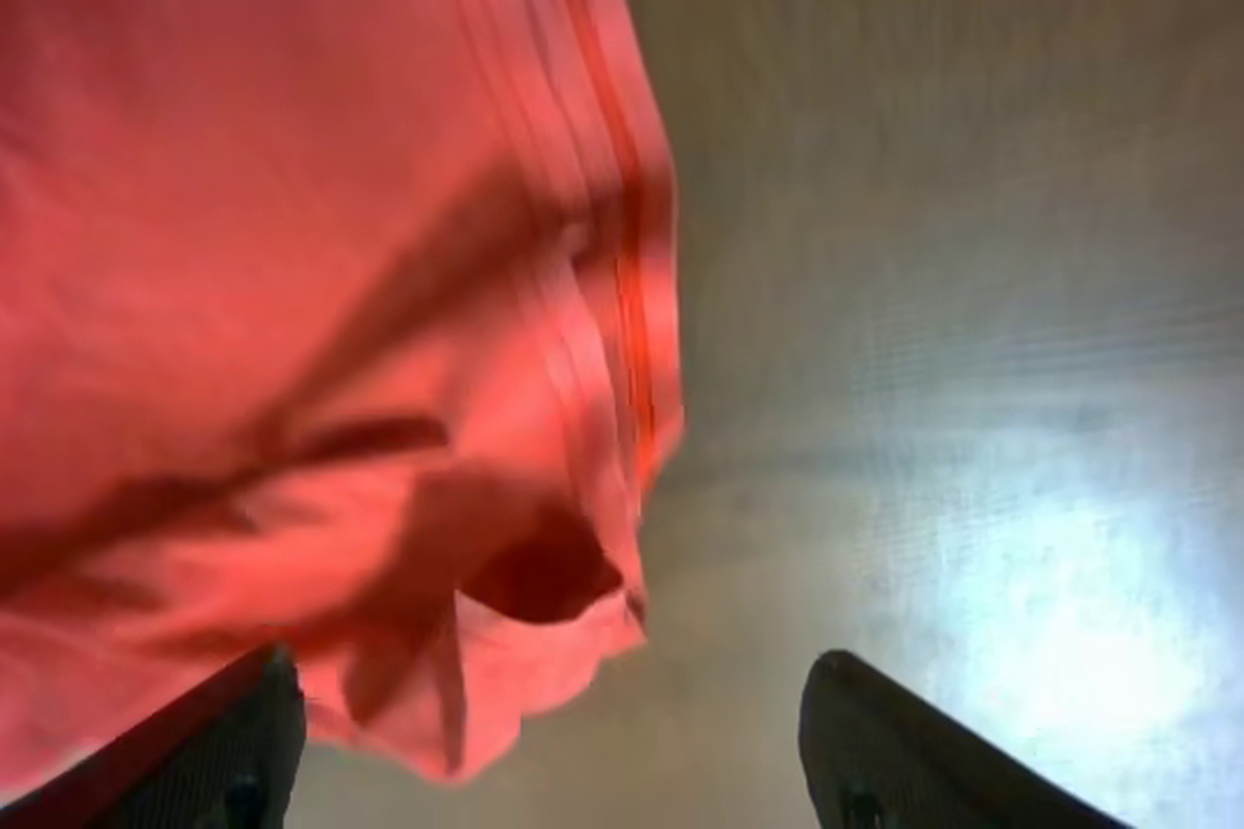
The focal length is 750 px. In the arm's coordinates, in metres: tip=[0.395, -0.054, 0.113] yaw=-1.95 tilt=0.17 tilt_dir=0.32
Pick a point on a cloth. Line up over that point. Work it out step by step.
Cloth: at (252, 392)
Spot straight below the gripper: (599, 413)
Offset right in the picture ≈ -0.103 m
Offset up in the picture ≈ 0.001 m
Picture right, in the arm's axes = (cos(yaw), sin(yaw)) = (cos(-1.95), sin(-1.95)) = (-0.370, -0.929)
Picture up, in the arm's axes = (-sin(yaw), cos(yaw)) = (0.929, -0.370)
Move = offset right × picture right + offset up × picture up = -0.103 × (-0.370, -0.929) + 0.001 × (0.929, -0.370) = (0.039, 0.095) m
Target = tip + move = (0.395, -0.054) + (0.039, 0.095) = (0.434, 0.041) m
Length of the move = √(0.039² + 0.095²) = 0.103 m
Lined up already (within 0.02 m)? 0.103 ≥ 0.02, so no
